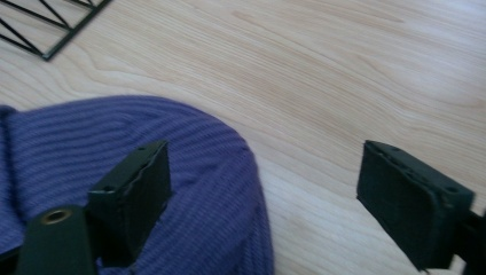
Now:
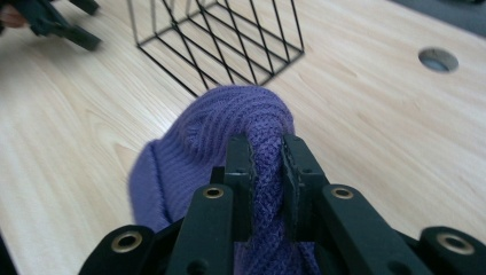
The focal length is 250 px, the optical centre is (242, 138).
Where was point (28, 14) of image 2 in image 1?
out of view
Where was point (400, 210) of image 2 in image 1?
[298, 112]
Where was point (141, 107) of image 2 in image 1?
out of view
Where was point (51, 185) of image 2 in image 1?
out of view
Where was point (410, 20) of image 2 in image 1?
out of view
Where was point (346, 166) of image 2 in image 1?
[226, 79]
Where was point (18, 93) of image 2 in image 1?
out of view
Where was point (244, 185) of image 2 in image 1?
on the gripper
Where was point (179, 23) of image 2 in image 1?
out of view
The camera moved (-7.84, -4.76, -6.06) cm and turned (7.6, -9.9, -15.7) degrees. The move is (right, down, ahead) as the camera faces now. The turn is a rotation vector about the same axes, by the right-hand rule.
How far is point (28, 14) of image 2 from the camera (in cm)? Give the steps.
Same point in image 1: out of view, so can't triangulate
Depth by eye ≈ 31.1 cm
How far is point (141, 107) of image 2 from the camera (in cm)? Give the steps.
Same point in image 1: out of view, so can't triangulate
Depth by eye ≈ 31.0 cm
